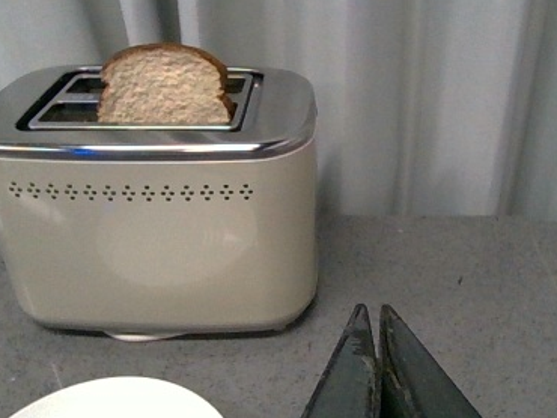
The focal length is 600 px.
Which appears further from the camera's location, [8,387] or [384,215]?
[384,215]

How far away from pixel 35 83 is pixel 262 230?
0.753 feet

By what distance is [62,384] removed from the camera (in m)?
0.473

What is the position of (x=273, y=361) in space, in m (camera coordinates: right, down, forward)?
(-0.003, 0.121, 0.481)

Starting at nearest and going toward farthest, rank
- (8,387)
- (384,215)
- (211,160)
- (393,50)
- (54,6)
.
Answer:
(211,160) < (8,387) < (54,6) < (393,50) < (384,215)

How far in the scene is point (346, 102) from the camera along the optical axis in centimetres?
59.2

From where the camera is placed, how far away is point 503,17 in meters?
0.525

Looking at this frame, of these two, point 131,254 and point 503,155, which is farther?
point 503,155

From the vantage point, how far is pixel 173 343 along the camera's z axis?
50.4 centimetres

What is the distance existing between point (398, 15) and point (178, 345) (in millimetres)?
366

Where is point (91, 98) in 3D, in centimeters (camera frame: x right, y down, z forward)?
(-14.4, -8.6, 46.6)

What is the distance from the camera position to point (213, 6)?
22.30 inches

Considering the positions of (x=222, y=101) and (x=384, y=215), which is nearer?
(x=222, y=101)

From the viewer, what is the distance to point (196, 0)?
1.803 ft

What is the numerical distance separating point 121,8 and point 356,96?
23.8 centimetres

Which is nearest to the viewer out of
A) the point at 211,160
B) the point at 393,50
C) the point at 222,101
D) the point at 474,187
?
the point at 211,160

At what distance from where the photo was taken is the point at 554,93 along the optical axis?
0.606 meters

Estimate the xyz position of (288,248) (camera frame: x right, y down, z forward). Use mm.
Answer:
(8, 30, 453)

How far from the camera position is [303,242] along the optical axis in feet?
1.533

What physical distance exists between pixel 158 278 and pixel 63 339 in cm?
11.7

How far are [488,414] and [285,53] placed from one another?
38.8 centimetres

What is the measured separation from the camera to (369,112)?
0.608m

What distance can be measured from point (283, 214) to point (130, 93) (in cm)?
14.3
